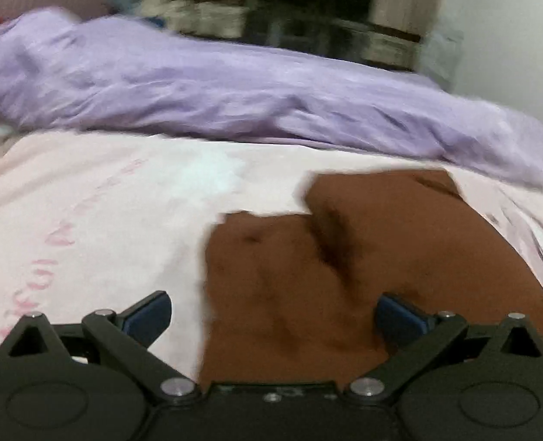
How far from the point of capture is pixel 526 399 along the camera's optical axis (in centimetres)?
4.3

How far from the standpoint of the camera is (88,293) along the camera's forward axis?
0.26 metres

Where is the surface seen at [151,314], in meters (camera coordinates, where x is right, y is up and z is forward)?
(-0.048, -0.038, 0.119)

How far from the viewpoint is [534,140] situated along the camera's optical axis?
79.0 centimetres

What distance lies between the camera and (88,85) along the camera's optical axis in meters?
0.62

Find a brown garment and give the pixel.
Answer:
[353,271]

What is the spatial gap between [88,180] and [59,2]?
1.46m

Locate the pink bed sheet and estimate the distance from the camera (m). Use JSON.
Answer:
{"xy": [71, 236], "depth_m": 0.314}

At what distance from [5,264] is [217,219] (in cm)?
25.5

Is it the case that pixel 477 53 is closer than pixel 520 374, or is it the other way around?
pixel 520 374

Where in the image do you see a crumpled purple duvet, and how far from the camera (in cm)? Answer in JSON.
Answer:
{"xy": [223, 94], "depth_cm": 61.2}

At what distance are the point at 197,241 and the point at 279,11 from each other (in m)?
3.15

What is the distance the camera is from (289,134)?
60.3 cm

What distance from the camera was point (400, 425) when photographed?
0.05m

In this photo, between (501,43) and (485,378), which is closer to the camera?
(485,378)

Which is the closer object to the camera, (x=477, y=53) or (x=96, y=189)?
(x=96, y=189)

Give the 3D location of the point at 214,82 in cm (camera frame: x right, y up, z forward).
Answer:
(-13.0, 31.5, 68.6)

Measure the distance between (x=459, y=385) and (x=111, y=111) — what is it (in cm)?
65.7

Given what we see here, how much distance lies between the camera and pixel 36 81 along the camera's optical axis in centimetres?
55.5

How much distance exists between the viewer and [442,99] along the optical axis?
787mm
